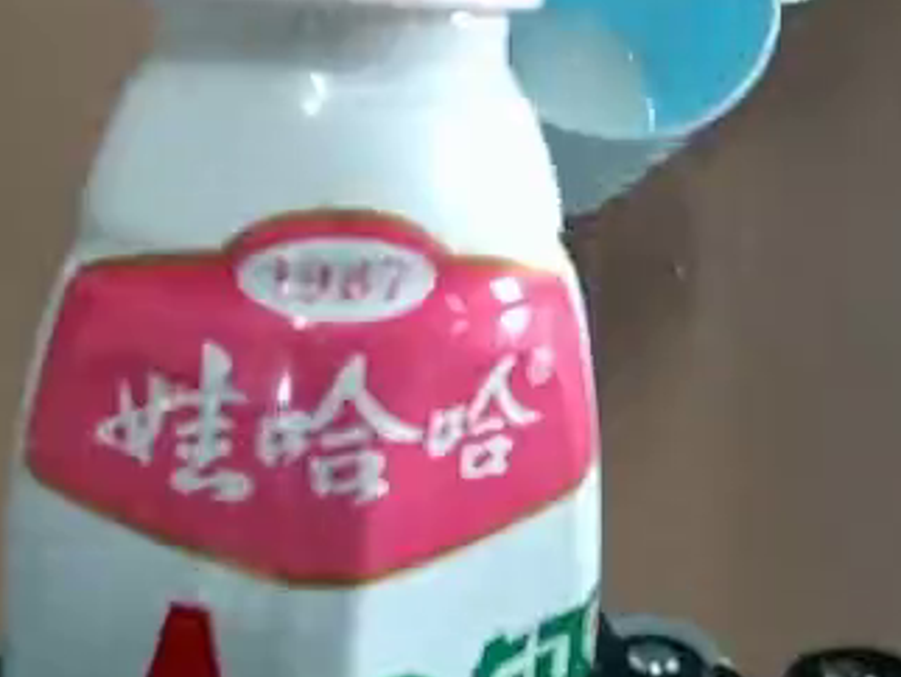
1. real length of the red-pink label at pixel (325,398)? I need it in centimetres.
4.9 centimeters
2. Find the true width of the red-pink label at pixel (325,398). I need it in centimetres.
2.9 centimeters
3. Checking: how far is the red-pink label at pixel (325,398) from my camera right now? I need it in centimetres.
8.6 centimeters
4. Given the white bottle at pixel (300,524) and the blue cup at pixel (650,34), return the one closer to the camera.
The white bottle
